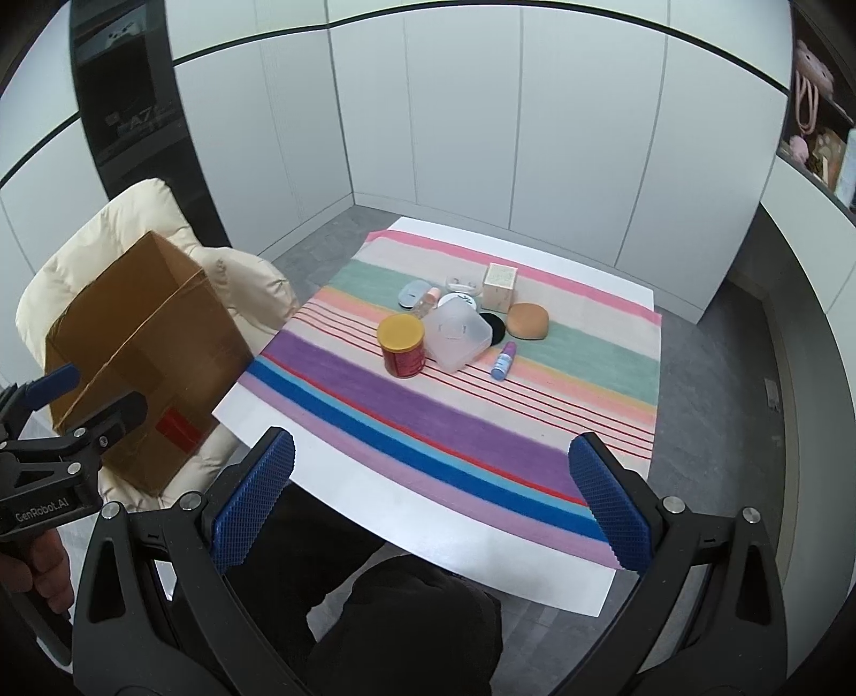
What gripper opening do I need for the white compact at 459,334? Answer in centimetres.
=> I'd estimate 8.2 centimetres.
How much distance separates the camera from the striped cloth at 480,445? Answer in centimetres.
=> About 35.1 centimetres from the camera.
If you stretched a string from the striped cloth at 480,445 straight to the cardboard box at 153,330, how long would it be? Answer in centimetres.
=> That's roughly 40.1 centimetres.
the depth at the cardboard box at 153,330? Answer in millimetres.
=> Maybe 278 millimetres.
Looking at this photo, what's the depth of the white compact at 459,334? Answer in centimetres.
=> Roughly 41.4 centimetres from the viewpoint.
